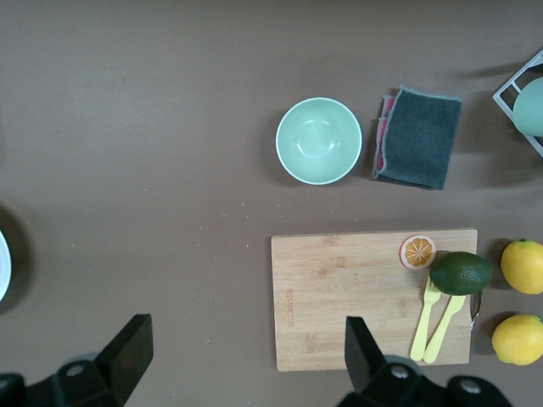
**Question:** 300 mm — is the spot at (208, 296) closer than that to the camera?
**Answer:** No

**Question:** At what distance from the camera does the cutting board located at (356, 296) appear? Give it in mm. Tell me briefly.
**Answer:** Around 534 mm.

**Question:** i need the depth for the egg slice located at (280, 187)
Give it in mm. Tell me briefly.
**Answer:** I don't see any egg slice in this image.

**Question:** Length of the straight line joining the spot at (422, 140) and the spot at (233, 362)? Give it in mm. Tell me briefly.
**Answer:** About 480 mm, straight-line.

